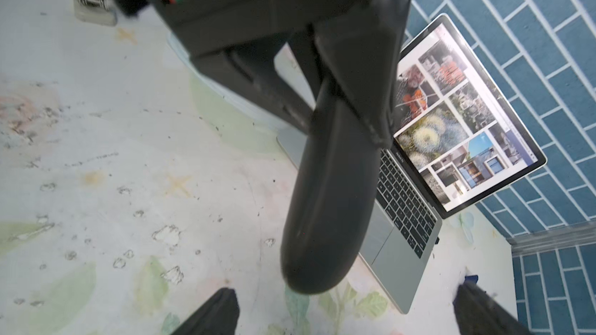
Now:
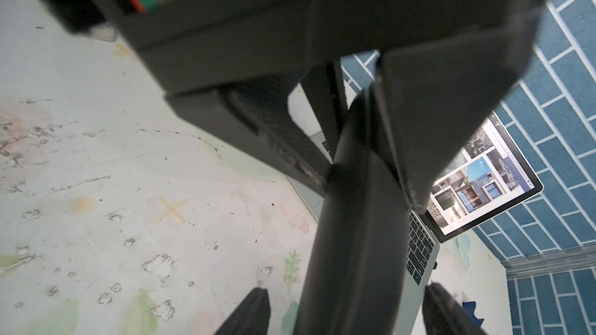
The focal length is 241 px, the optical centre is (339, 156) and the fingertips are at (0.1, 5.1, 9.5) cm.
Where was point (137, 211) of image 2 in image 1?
[144, 185]
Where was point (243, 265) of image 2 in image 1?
[247, 236]
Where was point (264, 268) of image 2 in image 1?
[267, 240]
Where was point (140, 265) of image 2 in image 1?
[150, 234]
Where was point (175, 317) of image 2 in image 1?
[184, 281]
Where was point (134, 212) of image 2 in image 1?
[141, 187]
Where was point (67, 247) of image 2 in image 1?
[82, 217]
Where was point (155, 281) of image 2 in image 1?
[164, 248]
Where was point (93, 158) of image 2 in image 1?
[101, 136]
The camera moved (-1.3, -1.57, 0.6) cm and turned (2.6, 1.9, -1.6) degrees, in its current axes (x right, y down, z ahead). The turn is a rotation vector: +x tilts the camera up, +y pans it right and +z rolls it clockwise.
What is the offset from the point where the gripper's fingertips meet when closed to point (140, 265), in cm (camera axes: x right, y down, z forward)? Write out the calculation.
Same point in image 1: (150, 234)
Lens distortion: small, but non-square pixels can throw off triangulation
Depth by eye: about 21.3 cm
Right of the camera: about -17.7 cm
Down from the camera: about 9.0 cm
From the fingertips = (right, down, depth) - fingertips = (-17.7, 9.0, 21.3) - (0.1, 5.1, 9.5) = (-17.8, 3.9, 11.8) cm
If I closed now, would that point be between the fingertips? no
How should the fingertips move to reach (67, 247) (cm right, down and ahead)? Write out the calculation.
Same point in image 1: (82, 217)
Lens distortion: small
Without the rotation = (82, 217) rotated by (-2.6, -1.9, 1.6) degrees = (59, 224)
Shift in y = 224 - 247 = -23 px
Pixels from centre = 224 - 156 = 68 px
Depth = (focal length * move down - pixels from centre * move ahead) / shift = (241 * (-1.57) - 68 * 0.6) / (-23) = (-378.37 - 40.8) / (-23) = -419.17 / (-23) = 18.2 cm
Right of the camera: about -20.7 cm
Down from the camera: about 6.4 cm
From the fingertips = (right, down, depth) - fingertips = (-20.7, 6.4, 18.2) - (0.1, 5.1, 9.5) = (-20.8, 1.3, 8.7) cm
If I closed now, would that point be between the fingertips? no
